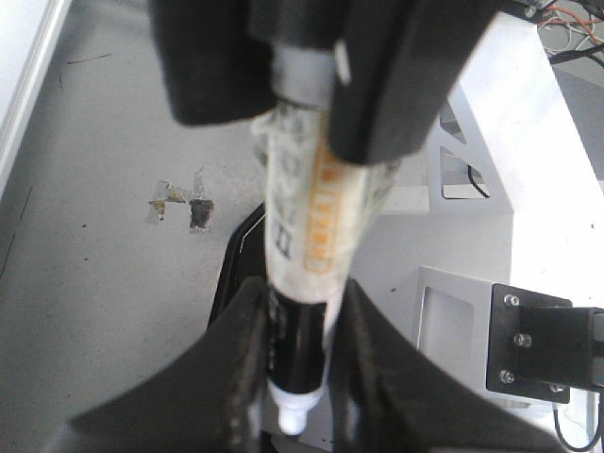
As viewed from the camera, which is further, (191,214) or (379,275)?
(191,214)

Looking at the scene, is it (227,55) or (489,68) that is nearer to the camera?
(227,55)

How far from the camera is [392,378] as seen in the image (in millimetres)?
73

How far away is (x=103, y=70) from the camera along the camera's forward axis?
102.2cm

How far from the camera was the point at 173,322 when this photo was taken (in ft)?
3.14

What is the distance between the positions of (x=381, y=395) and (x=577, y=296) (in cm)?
45.8

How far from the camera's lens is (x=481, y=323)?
0.34m

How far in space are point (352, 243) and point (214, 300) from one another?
939mm

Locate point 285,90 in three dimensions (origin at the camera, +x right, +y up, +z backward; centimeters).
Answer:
(-0.3, 1.7, -6.8)

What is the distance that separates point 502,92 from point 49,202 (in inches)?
34.28

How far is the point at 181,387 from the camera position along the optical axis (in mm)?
66

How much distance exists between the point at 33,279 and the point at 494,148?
864 millimetres

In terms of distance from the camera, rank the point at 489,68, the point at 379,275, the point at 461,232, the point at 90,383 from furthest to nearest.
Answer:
1. the point at 90,383
2. the point at 379,275
3. the point at 461,232
4. the point at 489,68

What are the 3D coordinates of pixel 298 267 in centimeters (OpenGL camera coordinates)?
(-0.1, -1.2, -8.6)

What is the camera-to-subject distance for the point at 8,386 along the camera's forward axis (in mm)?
848

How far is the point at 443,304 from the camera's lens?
49.3 cm

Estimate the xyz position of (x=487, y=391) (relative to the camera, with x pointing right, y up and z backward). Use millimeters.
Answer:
(123, -124, -311)

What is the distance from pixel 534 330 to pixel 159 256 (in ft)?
2.64

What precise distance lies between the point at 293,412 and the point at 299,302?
3.4 cm

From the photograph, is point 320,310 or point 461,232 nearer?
point 320,310

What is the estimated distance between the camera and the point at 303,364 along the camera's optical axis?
0.10 m

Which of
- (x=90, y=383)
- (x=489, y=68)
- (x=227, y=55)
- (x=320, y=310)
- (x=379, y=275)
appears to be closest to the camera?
(x=227, y=55)

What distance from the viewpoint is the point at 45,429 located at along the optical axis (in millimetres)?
851
